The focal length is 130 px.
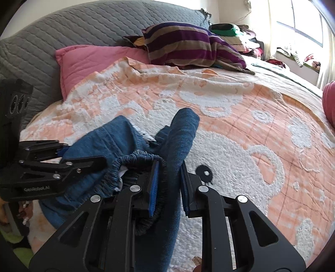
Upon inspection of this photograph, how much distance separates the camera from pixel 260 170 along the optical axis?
0.17 m

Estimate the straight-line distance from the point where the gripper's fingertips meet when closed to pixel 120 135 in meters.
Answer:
0.08

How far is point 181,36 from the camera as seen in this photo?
46.1cm

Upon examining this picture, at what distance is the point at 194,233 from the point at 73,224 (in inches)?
5.07

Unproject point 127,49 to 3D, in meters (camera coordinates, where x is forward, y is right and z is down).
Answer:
(0.542, -0.208, -0.439)

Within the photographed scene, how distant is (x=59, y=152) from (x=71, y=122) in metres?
0.24

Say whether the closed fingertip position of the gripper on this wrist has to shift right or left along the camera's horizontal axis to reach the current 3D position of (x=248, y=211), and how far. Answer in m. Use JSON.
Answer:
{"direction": "right", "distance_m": 0.043}

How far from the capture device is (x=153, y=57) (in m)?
0.51

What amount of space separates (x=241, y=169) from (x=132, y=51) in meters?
0.67

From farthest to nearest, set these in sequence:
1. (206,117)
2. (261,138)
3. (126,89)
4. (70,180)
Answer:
(126,89), (206,117), (261,138), (70,180)

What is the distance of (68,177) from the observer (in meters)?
0.09

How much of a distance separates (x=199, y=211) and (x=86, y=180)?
0.365ft

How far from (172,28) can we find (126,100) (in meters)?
0.43

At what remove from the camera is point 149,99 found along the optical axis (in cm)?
36.3

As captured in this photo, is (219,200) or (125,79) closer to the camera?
(219,200)

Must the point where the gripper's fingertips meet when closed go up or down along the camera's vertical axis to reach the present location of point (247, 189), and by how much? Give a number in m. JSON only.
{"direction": "down", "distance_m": 0.045}

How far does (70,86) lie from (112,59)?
0.22 m

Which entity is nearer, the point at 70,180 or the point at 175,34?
the point at 70,180

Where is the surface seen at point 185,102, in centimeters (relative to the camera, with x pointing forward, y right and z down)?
(33.3, 5.0, -8.3)

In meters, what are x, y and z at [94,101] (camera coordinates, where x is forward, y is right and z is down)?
(0.396, -0.259, -0.116)

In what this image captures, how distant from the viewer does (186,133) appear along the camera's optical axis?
129 mm

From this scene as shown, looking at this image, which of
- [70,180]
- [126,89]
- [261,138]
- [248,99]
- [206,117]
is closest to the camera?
[70,180]

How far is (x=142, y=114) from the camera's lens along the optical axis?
0.31 meters

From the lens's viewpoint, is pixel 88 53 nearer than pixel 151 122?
No

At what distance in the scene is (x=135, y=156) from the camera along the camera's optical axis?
12.2cm

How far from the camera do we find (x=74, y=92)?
1.257 feet

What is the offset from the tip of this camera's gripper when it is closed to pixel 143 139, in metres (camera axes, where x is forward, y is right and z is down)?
(0.042, -0.033, -0.029)
